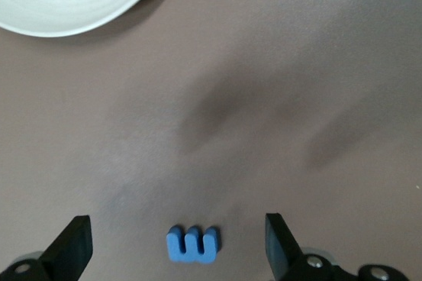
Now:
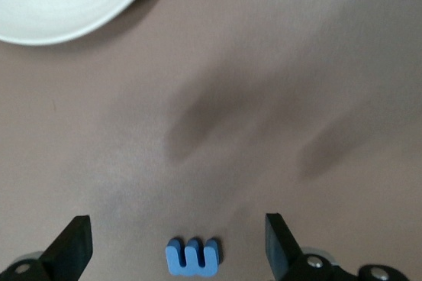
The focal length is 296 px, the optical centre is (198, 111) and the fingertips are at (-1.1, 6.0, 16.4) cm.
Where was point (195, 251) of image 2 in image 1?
[195, 239]
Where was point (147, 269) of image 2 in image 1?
[148, 255]
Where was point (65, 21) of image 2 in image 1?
[76, 15]
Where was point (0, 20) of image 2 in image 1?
[14, 13]
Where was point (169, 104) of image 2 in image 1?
[174, 98]
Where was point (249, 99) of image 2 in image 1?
[251, 95]
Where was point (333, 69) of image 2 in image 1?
[331, 68]
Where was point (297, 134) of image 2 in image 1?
[296, 129]
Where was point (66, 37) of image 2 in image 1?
[76, 31]
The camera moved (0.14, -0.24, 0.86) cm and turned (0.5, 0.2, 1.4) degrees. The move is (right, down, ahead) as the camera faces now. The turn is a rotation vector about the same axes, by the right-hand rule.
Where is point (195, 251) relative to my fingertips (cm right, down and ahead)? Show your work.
Same point in image 1: (195, 239)
Lens distortion: small
With the camera's turn undone = (195, 239) rotated by (-0.5, -0.2, -1.4) degrees = (197, 242)
Disparity in y = 242 - 251 = -9 px, too small to triangulate
Depth by eye ≈ 20.2 cm
Right of the camera = (x - centre x) · depth / focal length = (195 - 198) · 20.2 / 296 = -0.2 cm
Down from the camera = (y - centre y) · depth / focal length = (251 - 111) · 20.2 / 296 = 9.6 cm
Offset = (right, down, depth) - fingertips = (-0.2, 9.6, 20.2) - (-1.1, 6.0, 16.4) = (0.9, 3.6, 3.8) cm
If I closed now, would that point be between the fingertips? no
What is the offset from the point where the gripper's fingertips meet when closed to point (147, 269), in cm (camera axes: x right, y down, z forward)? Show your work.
Same point in image 1: (148, 255)
Lens distortion: small, but the parallax is too slight for a reliable depth
Depth by eye ≈ 22.4 cm
Right of the camera = (x - centre x) · depth / focal length = (147 - 198) · 22.4 / 296 = -3.9 cm
Down from the camera = (y - centre y) · depth / focal length = (269 - 111) · 22.4 / 296 = 12.0 cm
Offset = (right, down, depth) - fingertips = (-3.9, 12.0, 22.4) - (-1.1, 6.0, 16.4) = (-2.8, 6.0, 6.0) cm
If I closed now, would that point be between the fingertips? no
